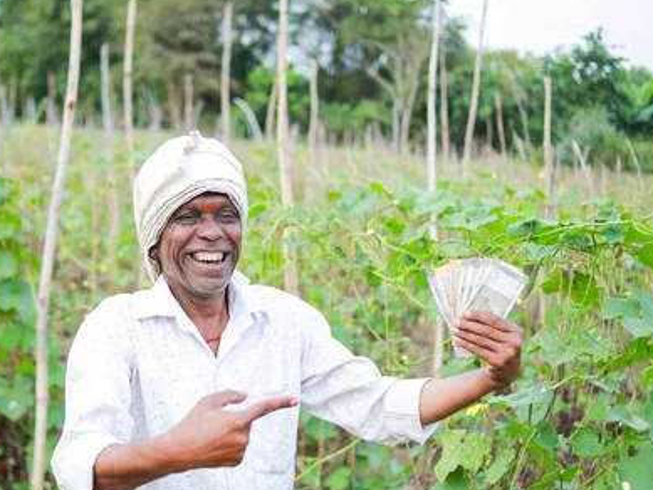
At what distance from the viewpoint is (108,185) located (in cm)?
581

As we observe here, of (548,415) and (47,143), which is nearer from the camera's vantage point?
(548,415)

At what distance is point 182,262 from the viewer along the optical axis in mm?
1729

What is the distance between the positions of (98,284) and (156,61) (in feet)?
72.2

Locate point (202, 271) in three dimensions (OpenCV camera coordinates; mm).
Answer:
(-253, 53, 1719)

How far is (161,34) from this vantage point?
26.7 m

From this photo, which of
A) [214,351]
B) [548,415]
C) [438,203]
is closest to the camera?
[214,351]

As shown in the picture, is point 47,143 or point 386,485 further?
point 47,143

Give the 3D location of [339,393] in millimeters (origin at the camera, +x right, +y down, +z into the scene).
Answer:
(29, 329, 1888)

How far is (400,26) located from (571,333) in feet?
69.1

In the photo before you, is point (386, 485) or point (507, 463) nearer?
point (507, 463)

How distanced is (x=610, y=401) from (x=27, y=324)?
7.64 ft

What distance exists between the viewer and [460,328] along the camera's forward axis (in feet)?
5.64

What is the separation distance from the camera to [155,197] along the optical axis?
1711mm

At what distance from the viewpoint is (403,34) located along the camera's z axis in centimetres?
2205

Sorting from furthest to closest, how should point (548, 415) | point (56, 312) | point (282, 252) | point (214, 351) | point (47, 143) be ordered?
point (47, 143) > point (56, 312) > point (282, 252) > point (548, 415) > point (214, 351)

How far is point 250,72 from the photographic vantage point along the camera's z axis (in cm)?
2609

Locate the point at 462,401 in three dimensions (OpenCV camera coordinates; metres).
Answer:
(0.28, 0.32, 1.76)

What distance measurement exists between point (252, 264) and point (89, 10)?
28833mm

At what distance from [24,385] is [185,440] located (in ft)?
8.44

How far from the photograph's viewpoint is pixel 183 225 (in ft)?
5.67

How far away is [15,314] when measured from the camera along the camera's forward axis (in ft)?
11.7

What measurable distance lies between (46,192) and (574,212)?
3.98m
